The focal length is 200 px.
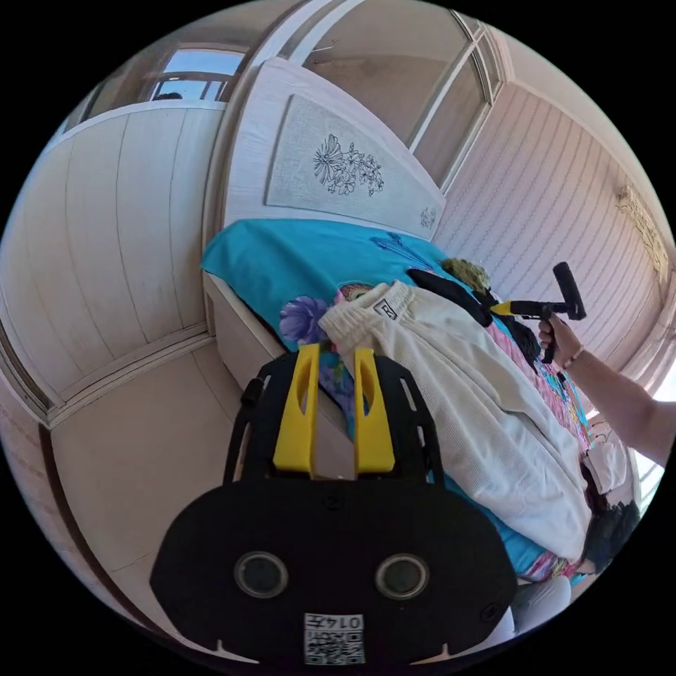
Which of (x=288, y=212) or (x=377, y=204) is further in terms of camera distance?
(x=377, y=204)

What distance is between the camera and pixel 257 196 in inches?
16.84

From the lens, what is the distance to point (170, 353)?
2.302 ft

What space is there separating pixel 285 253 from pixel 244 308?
15.0 centimetres

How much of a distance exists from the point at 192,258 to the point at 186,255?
0.029m

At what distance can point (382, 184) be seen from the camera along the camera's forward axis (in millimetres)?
761

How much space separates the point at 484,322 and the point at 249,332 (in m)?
0.772

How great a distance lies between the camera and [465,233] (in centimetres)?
158.7

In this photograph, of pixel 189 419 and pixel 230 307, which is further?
pixel 189 419

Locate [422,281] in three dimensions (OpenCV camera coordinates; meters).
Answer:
(0.301, -0.237, 0.679)

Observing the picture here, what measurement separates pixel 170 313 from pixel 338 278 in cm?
72.4

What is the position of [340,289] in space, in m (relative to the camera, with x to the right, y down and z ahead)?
(-0.002, -0.119, 0.410)

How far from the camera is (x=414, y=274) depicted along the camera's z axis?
2.305 feet

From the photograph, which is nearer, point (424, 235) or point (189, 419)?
point (189, 419)

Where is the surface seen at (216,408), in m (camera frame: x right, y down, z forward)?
(-0.513, 0.259, 0.691)

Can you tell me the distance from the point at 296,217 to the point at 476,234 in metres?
1.906

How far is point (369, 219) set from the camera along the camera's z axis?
872 mm

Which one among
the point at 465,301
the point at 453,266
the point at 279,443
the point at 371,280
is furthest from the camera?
the point at 453,266

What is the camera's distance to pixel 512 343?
75.4 cm

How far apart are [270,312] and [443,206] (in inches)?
83.53

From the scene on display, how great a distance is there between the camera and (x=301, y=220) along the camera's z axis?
1.884 feet

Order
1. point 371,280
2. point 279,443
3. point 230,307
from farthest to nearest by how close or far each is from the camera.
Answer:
1. point 371,280
2. point 230,307
3. point 279,443

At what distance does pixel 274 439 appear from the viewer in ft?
0.218
